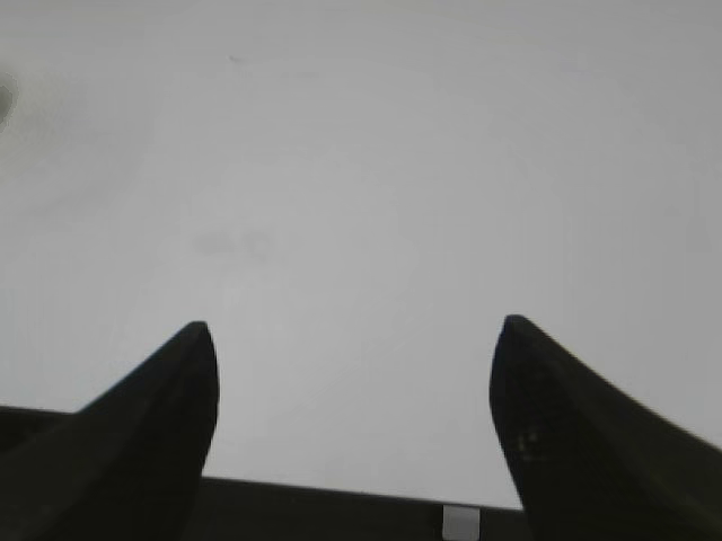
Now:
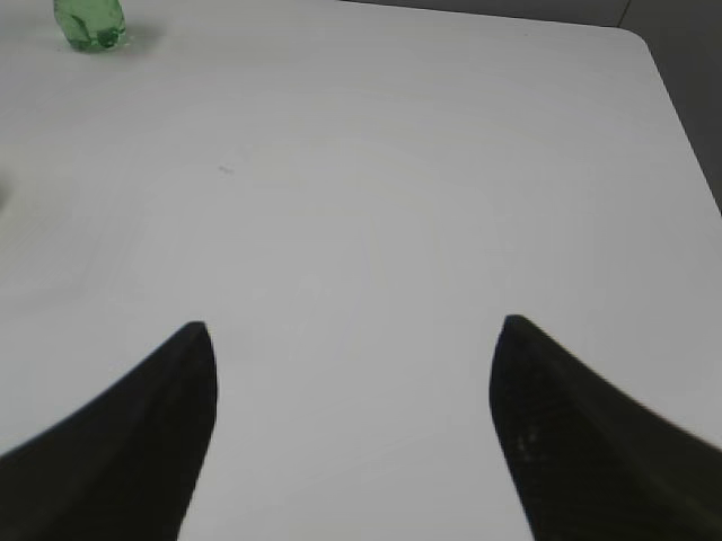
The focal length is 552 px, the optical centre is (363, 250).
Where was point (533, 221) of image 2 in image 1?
[571, 104]
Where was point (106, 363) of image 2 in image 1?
[129, 264]
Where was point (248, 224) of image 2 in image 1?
[263, 117]
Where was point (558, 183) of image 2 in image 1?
[602, 59]
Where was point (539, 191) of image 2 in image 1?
[580, 68]
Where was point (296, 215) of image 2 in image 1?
[313, 105]
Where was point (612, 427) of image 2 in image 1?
on the gripper
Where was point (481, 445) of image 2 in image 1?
hidden
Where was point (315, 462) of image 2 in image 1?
[340, 358]
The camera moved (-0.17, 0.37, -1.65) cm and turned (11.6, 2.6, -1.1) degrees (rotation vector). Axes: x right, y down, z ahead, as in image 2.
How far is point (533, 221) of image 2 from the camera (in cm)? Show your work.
In image 1: (571, 104)
Lens distortion: small
Corrected for the turn = (571, 104) rotated by (-11.6, -2.6, 1.1) degrees = (538, 224)
Shift in x = 538 - 533 = 5 px, too small to triangulate
Depth by eye ≈ 42.5 cm
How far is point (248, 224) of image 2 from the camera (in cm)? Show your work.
In image 1: (263, 117)
Lens distortion: small
Corrected for the turn = (263, 117) rotated by (-11.6, -2.6, 1.1) degrees = (241, 229)
Shift in x = 241 - 248 = -7 px, too small to triangulate
Depth by eye ≈ 40.6 cm
